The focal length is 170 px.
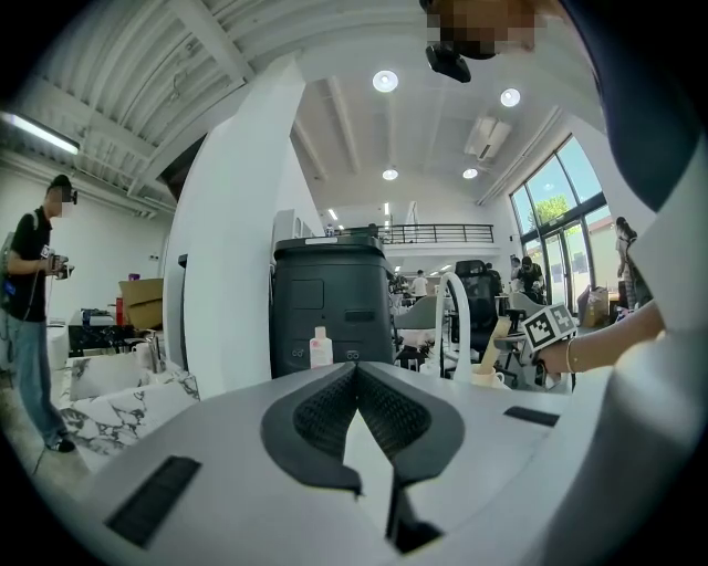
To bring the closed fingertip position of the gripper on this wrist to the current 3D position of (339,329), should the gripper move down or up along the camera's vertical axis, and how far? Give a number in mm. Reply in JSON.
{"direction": "down", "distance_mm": 133}

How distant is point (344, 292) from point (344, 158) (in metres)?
6.418

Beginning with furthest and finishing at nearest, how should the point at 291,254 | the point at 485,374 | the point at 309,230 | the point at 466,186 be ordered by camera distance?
the point at 466,186 → the point at 309,230 → the point at 291,254 → the point at 485,374

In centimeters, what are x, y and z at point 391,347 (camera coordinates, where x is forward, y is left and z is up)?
(70.6, -16.6, -28.7)

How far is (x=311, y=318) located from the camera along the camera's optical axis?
661 millimetres

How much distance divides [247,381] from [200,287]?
13.79 inches

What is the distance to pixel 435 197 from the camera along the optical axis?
215.01 inches

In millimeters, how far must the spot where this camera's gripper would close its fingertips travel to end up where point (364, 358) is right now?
588

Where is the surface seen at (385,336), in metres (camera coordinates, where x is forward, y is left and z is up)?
(0.678, -0.134, -0.226)

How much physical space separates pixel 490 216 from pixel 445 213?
1.891 meters

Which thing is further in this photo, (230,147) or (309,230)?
(309,230)

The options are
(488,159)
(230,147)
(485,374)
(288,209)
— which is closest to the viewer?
(485,374)

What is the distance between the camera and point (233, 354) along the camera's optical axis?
44.1cm

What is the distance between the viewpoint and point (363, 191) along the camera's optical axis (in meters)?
5.858

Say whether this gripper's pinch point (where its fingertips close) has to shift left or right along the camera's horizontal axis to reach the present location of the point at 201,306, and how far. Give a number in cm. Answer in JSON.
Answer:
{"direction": "left", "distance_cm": 41.7}

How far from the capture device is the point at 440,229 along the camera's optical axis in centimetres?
565.5

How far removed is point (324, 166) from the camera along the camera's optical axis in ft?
18.146

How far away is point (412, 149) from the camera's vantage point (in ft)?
14.630

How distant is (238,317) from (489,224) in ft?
25.053

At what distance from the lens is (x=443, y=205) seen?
548.5 cm

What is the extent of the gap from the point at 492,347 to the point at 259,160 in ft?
3.341

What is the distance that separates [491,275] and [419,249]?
14.712 feet

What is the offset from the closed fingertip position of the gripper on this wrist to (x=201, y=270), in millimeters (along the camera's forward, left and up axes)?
(252, 419, 88)

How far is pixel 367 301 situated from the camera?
0.673 metres

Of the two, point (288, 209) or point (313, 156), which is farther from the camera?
point (313, 156)

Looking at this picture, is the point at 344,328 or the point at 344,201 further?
the point at 344,201

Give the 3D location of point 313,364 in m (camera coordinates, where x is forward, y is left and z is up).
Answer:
(0.446, 0.114, -0.233)
